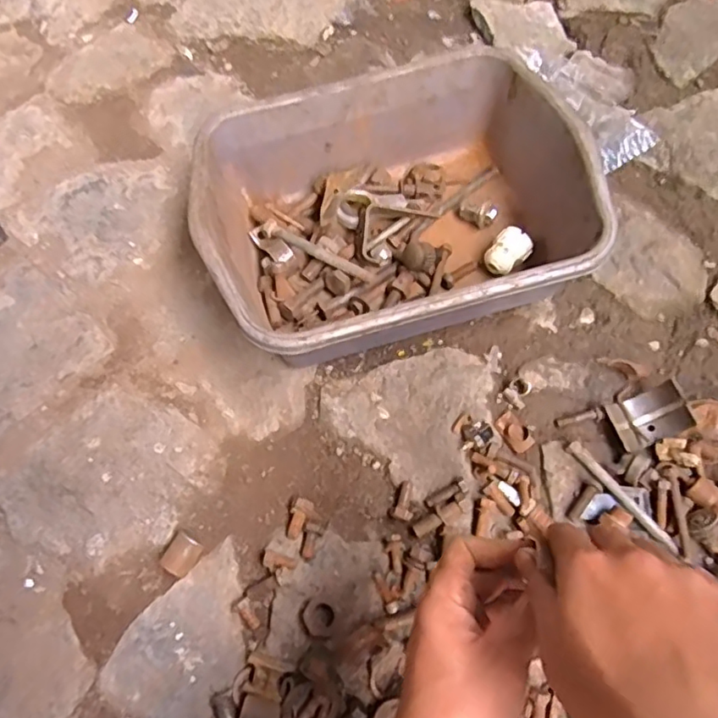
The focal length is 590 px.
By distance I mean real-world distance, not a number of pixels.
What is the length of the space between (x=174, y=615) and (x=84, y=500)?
127 mm

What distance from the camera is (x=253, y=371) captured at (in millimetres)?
576

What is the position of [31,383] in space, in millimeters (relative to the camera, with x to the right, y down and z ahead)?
(-312, 24, 563)

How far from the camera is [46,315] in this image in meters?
0.60

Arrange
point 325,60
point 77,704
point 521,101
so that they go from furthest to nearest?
point 325,60, point 521,101, point 77,704

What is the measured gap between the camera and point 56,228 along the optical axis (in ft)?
2.12

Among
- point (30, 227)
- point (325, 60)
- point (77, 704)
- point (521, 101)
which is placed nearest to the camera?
point (77, 704)

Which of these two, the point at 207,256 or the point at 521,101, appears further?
the point at 521,101

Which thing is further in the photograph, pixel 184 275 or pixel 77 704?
pixel 184 275

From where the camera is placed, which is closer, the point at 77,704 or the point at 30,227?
the point at 77,704

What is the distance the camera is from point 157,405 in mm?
560

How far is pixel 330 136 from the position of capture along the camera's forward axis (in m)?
0.59

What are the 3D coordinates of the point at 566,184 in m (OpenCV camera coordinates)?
(0.186, -0.157, 0.530)

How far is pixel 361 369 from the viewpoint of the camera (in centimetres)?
57.5

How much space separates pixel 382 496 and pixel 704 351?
336mm

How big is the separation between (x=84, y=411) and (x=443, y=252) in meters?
0.38

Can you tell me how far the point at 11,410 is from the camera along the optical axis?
1.819 ft

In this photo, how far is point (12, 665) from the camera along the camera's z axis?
1.557 feet

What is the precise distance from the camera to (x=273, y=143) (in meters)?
0.58

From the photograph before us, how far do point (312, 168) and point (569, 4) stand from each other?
1.381ft

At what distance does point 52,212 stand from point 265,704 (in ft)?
1.79

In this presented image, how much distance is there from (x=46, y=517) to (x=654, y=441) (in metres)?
0.54

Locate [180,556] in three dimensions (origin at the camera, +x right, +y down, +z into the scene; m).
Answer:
(-0.147, 0.163, 0.487)
